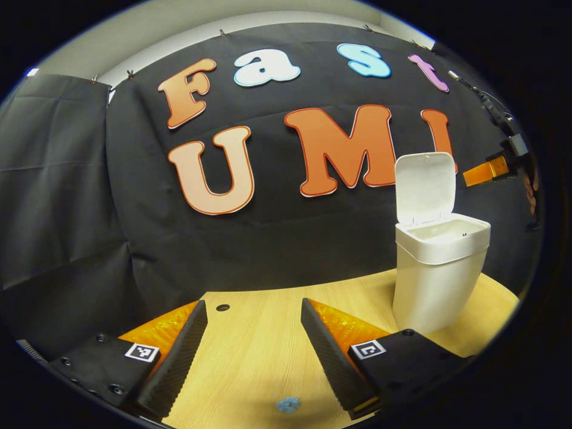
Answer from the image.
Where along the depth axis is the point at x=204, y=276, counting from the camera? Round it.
It's 22 inches away.
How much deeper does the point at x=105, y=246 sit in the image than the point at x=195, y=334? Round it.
The point at x=105, y=246 is farther by 11 inches.
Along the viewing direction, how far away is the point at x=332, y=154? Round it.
That's 19 inches.
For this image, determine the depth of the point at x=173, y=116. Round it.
The camera is 17 inches from the point at x=173, y=116.
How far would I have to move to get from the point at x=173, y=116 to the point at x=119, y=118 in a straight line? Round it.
Around 8 inches.
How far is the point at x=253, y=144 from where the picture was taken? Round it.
Close to 18 inches.
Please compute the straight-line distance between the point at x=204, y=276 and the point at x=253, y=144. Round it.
19 inches or so.
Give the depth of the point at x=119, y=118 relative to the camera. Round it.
Approximately 15 inches.
